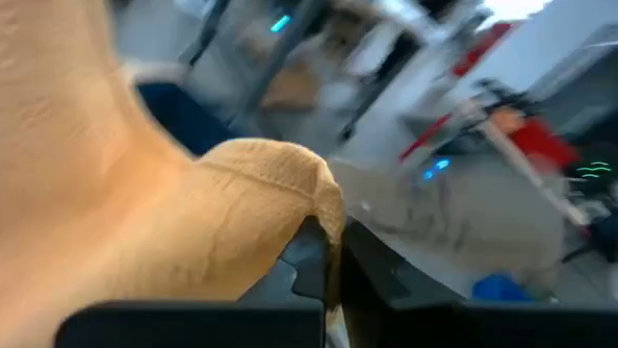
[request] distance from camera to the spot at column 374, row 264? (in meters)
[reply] 0.074 m
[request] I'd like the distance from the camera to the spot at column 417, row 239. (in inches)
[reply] 96.5 in
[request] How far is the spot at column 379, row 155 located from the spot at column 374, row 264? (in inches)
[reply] 112.9 in
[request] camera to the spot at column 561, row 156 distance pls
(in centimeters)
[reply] 269.6 cm
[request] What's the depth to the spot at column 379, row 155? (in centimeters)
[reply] 288.0 cm
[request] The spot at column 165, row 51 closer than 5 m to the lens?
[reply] Yes
